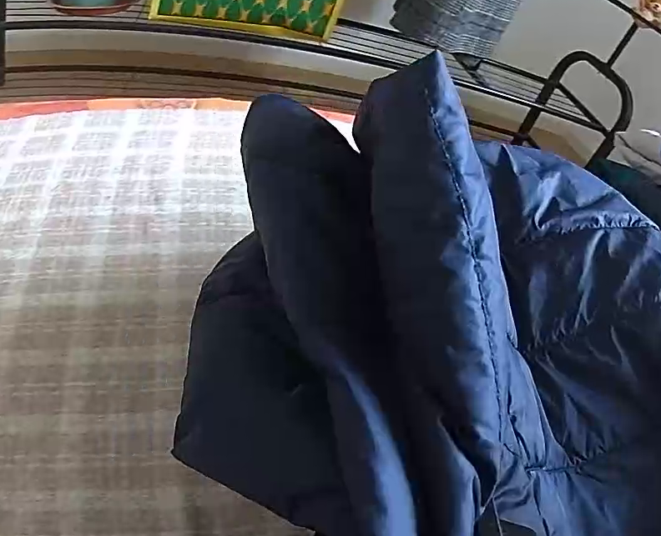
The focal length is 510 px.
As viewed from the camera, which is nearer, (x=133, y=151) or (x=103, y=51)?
(x=133, y=151)

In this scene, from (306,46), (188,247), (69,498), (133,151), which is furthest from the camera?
(306,46)

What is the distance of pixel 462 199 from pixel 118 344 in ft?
0.712

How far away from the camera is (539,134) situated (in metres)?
1.535

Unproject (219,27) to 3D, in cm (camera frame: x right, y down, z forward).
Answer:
(-21.6, -44.1, 85.3)

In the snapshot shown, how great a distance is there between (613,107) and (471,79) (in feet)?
2.203

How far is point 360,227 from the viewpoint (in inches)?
4.43

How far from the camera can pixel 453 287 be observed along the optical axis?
3.74 inches

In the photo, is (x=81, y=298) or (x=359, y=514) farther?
(x=81, y=298)

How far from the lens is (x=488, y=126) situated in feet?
4.951

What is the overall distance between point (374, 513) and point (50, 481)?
18.4 centimetres

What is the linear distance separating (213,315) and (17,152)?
352 mm

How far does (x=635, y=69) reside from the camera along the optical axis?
55.58 inches

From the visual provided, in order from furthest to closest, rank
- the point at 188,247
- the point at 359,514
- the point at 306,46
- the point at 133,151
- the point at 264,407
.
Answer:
the point at 306,46, the point at 133,151, the point at 188,247, the point at 264,407, the point at 359,514

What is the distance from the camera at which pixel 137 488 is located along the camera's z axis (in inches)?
8.05

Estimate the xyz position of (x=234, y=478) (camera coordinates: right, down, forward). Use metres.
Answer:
(-0.022, 0.044, 0.102)

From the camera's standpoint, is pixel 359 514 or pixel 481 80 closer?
pixel 359 514

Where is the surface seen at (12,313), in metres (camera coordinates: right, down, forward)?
(-0.183, 0.017, 0.253)

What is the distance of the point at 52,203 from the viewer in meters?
0.325

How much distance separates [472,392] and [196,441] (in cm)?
6.1

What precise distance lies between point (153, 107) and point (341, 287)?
1.330ft

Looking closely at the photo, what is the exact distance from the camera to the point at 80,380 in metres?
0.237

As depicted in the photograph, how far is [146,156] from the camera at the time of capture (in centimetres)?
38.6
